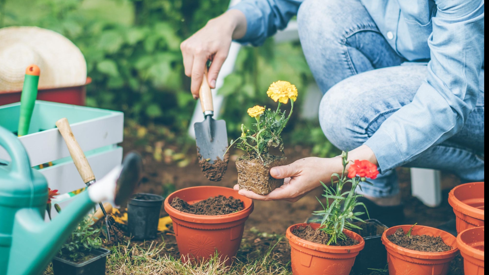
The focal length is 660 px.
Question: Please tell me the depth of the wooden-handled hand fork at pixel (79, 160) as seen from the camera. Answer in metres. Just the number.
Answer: 1.47

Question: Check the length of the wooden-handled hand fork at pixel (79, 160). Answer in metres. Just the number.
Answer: 0.29

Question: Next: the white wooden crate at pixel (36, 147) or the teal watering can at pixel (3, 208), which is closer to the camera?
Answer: teal watering can

